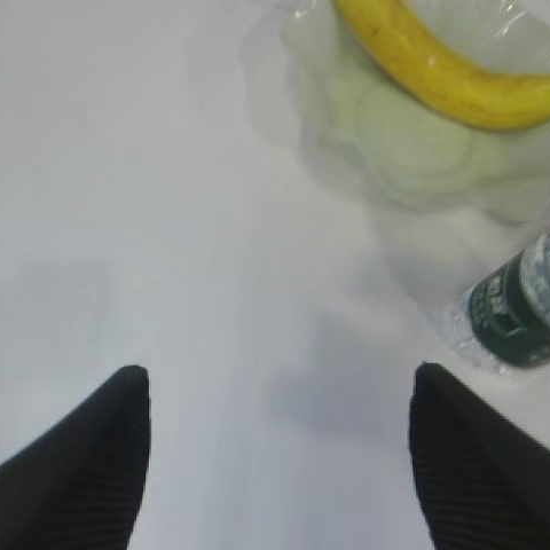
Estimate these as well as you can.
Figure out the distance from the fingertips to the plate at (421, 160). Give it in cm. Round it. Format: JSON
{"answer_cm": 32}

